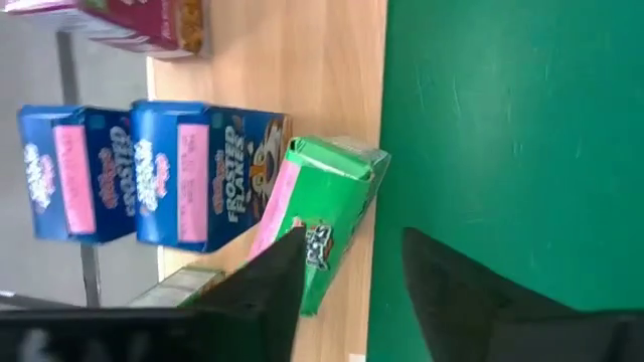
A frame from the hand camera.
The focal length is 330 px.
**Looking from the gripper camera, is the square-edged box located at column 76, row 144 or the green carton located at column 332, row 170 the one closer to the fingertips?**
the green carton

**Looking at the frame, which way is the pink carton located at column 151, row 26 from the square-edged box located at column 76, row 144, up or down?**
up

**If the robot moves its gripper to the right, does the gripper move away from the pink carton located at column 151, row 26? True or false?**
true

